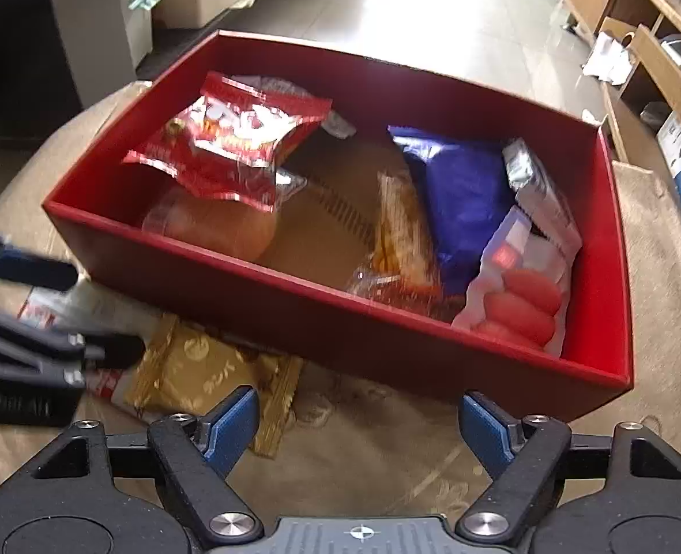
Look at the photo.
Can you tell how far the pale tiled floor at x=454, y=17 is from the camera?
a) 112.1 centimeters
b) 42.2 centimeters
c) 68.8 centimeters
a
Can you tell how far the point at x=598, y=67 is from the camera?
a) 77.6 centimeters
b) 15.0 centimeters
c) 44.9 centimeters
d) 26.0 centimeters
a
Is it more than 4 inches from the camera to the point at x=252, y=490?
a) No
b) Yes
b
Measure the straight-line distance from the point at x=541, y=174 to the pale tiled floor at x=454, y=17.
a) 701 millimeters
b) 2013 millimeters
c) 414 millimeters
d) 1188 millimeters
d
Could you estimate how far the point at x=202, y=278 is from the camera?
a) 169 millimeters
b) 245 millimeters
a
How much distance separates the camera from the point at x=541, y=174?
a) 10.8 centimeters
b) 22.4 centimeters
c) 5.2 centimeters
b
